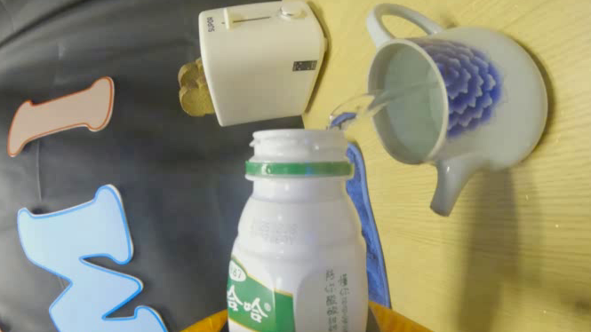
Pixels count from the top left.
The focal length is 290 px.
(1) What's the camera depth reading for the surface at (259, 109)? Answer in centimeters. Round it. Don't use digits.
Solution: forty-eight centimetres
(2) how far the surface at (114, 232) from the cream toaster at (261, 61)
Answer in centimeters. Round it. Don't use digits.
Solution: forty-one centimetres
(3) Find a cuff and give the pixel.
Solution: not found
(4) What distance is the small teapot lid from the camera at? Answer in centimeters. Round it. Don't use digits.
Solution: small teapot lid not visible
